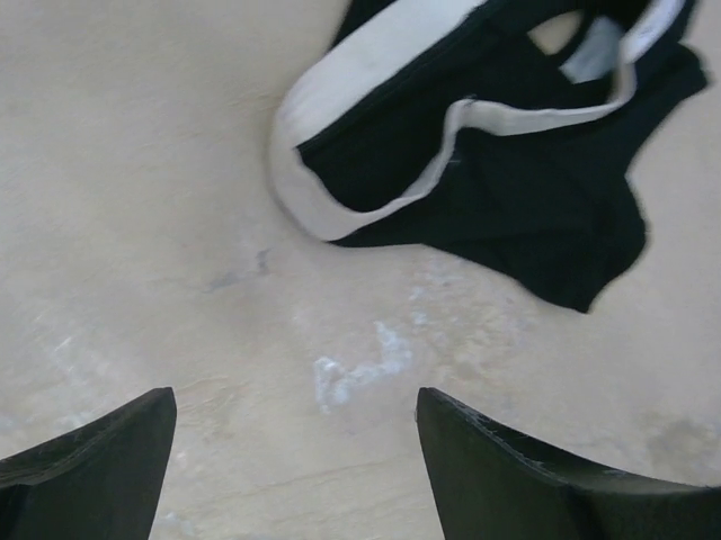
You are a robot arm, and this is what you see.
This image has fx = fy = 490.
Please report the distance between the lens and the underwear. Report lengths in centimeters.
26.1 centimetres

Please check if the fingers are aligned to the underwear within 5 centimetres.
No

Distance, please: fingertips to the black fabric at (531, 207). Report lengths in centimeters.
19.9 centimetres

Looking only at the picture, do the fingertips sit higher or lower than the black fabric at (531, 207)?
Lower

